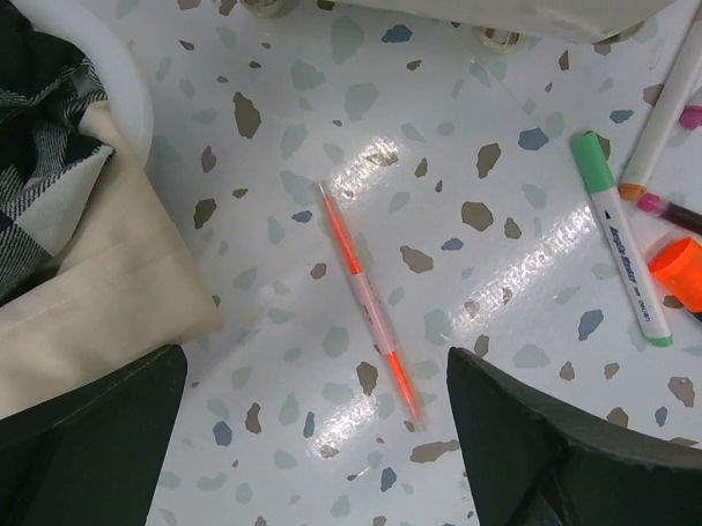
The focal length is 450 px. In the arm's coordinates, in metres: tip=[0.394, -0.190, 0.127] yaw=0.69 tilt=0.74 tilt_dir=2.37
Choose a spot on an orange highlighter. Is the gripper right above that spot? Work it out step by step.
Orange highlighter: at (369, 302)
Where the gripper would land: (341, 301)
Gap right in the picture ≈ 0.016 m
Gap up in the picture ≈ 0.000 m
Picture right, in the arm's axes = (cos(yaw), sin(yaw)) = (cos(0.69), sin(0.69)) = (0.771, 0.637)
Picture up, in the arm's axes = (-sin(yaw), cos(yaw)) = (-0.637, 0.771)
Move = gap right * picture right + gap up * picture up = 0.016 * (0.771, 0.637) + 0.000 * (-0.637, 0.771) = (0.012, 0.010) m
Goal = tip + move = (0.394, -0.190) + (0.012, 0.010) = (0.406, -0.180) m
Length of the move = sqrt(0.012^2 + 0.010^2) = 0.016 m
Lined up (within 0.02 m)? 0.016 < 0.02, so yes
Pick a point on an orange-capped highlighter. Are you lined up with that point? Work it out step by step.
Orange-capped highlighter: at (677, 265)
Where the gripper would land: (341, 301)
Gap right in the picture ≈ 0.175 m
Gap up in the picture ≈ 0.025 m
Picture right, in the arm's axes = (cos(yaw), sin(yaw)) = (cos(0.69), sin(0.69)) = (0.771, 0.637)
Picture up, in the arm's axes = (-sin(yaw), cos(yaw)) = (-0.637, 0.771)
Move = gap right * picture right + gap up * picture up = 0.175 * (0.771, 0.637) + 0.025 * (-0.637, 0.771) = (0.119, 0.131) m
Goal = tip + move = (0.394, -0.190) + (0.119, 0.131) = (0.513, -0.059) m
Length of the move = sqrt(0.119^2 + 0.131^2) = 0.177 m
Lined up (within 0.02 m)? 0.177 >= 0.02, so no
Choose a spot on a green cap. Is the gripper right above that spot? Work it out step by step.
Green cap: at (595, 171)
Where the gripper would land: (341, 301)
Gap right in the picture ≈ 0.134 m
Gap up in the picture ≈ 0.072 m
Picture right, in the arm's axes = (cos(yaw), sin(yaw)) = (cos(0.69), sin(0.69)) = (0.771, 0.637)
Picture up, in the arm's axes = (-sin(yaw), cos(yaw)) = (-0.637, 0.771)
Move = gap right * picture right + gap up * picture up = 0.134 * (0.771, 0.637) + 0.072 * (-0.637, 0.771) = (0.057, 0.141) m
Goal = tip + move = (0.394, -0.190) + (0.057, 0.141) = (0.451, -0.049) m
Length of the move = sqrt(0.057^2 + 0.141^2) = 0.152 m
Lined up (within 0.02 m)? 0.152 >= 0.02, so no
